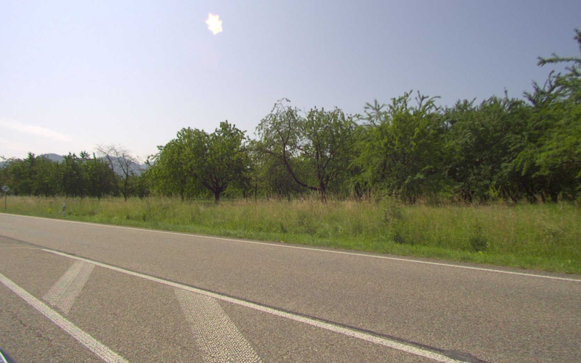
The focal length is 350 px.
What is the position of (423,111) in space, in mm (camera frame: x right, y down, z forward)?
(8270, -4203, 21994)

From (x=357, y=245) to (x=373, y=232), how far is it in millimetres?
1894

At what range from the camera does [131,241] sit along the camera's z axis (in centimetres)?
1096

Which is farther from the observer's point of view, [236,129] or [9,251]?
[236,129]

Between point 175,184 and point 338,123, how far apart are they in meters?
15.0

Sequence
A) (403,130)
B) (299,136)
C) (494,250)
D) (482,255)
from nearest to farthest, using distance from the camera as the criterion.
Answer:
(482,255) < (494,250) < (403,130) < (299,136)

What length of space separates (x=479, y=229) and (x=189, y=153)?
21340 mm

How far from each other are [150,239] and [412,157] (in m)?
14.4

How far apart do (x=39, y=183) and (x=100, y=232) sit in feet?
200

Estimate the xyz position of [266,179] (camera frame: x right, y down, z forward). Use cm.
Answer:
(-248, -22, 3514)

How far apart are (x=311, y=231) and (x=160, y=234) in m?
5.55

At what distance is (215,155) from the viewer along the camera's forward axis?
27.7 m

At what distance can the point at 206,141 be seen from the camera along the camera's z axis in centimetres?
2711

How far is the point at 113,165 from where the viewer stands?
196 feet

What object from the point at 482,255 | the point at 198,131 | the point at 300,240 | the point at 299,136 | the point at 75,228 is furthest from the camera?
the point at 299,136

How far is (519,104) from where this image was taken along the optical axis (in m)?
21.3

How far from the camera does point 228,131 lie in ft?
101

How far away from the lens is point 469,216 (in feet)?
35.6

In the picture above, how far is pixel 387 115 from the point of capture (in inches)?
830

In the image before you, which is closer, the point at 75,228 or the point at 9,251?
the point at 9,251

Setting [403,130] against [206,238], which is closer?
[206,238]

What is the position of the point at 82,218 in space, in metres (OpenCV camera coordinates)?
(-12.41, 2.13, 20.55)

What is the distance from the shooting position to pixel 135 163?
203 ft
